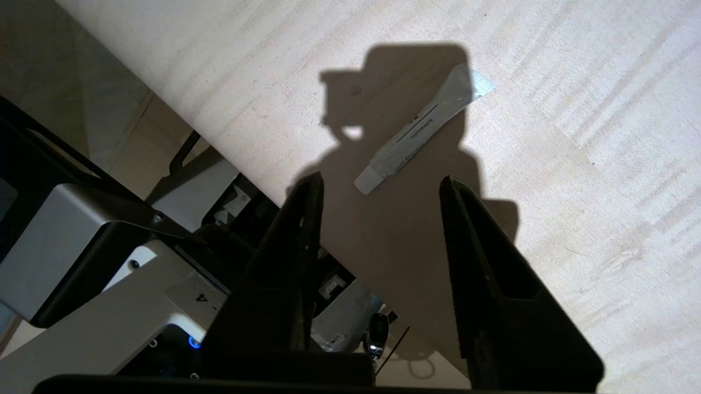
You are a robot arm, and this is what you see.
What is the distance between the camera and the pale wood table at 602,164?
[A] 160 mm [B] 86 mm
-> [A]
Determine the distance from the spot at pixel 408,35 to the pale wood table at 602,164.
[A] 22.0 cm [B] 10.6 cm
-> [B]
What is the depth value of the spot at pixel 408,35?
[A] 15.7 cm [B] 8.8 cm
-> [A]
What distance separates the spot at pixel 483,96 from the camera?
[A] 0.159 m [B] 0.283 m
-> [A]
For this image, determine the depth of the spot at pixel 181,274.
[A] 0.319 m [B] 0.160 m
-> [A]
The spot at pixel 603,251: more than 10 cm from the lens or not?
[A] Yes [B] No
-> [A]
